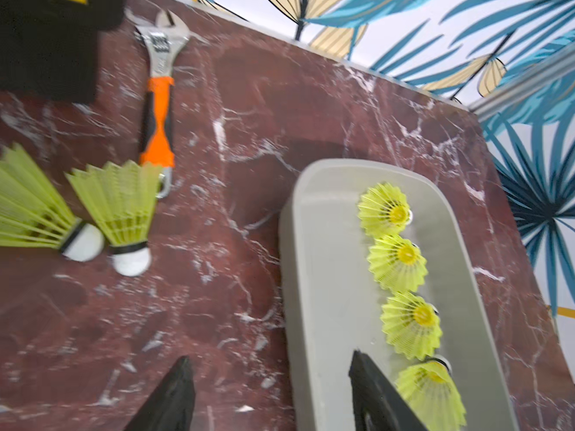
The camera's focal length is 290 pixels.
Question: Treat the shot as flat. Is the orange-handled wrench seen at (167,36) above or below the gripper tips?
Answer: Above

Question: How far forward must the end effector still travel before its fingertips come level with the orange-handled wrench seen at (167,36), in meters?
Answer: 0.287 m

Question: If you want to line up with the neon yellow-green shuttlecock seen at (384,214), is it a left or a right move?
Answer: Right

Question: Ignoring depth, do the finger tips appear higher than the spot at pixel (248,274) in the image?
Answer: No

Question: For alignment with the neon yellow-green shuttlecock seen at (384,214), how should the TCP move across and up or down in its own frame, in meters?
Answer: Right by 0.142 m, down by 0.093 m

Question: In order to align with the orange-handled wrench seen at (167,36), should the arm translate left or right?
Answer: Left

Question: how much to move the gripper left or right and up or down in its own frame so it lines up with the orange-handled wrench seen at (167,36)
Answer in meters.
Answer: Left by 0.111 m, up by 0.094 m

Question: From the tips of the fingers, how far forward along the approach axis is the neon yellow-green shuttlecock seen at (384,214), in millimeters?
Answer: 262 mm

